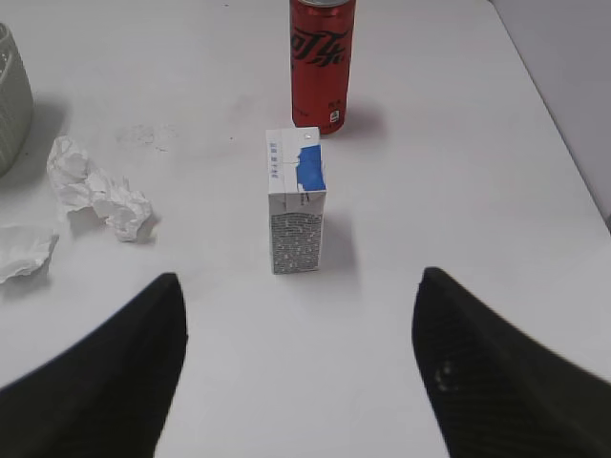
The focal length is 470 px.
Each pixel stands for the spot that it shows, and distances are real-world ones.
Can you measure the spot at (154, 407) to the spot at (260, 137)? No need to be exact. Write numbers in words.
thirty-seven centimetres

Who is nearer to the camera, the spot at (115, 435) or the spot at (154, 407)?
the spot at (115, 435)

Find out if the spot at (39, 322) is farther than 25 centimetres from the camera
yes

